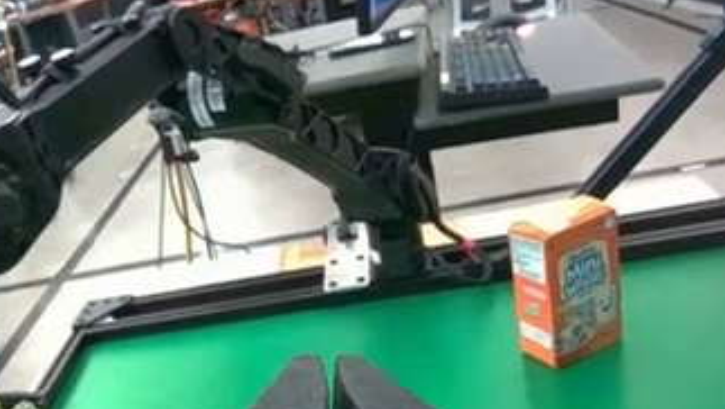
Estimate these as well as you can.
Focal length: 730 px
- length (the orange box): 13 centimeters.
- the orange box physical width: 8 centimeters.
